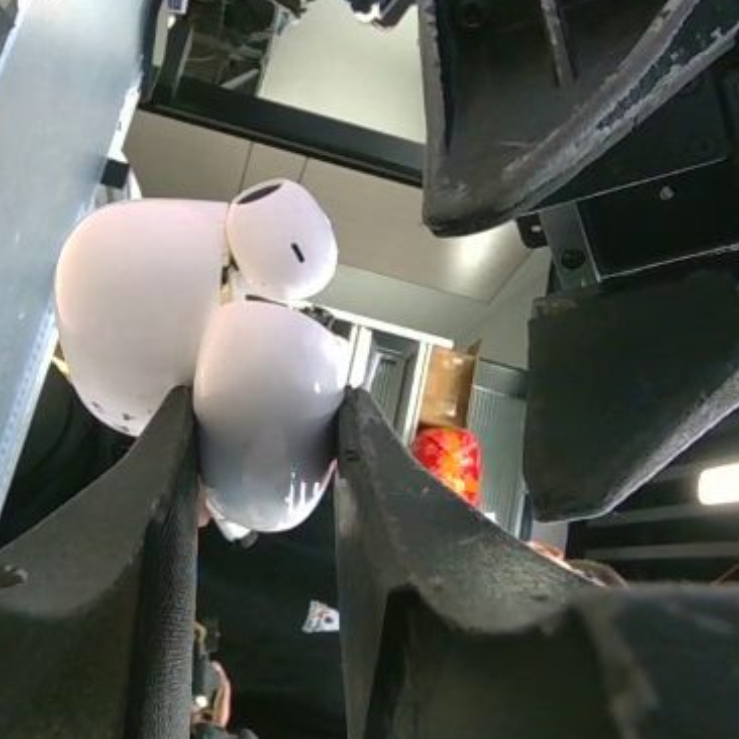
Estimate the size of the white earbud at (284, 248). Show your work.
Physical size: about 1.9 cm
Endpoints: (254, 187), (309, 297)
Size in the image = sqrt((309 - 254)^2 + (297 - 187)^2) = 123 px
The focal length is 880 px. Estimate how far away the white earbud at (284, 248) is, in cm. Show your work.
Depth = focal length * physical size / size in the image = 880 * 1.9 / 123 = 13.6 cm
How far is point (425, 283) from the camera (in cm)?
492.0
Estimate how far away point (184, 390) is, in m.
0.138
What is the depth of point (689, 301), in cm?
17.8
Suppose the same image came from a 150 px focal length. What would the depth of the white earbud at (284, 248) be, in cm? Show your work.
Depth = focal length * physical size / size in the image = 150 * 1.9 / 123 = 2.3 cm
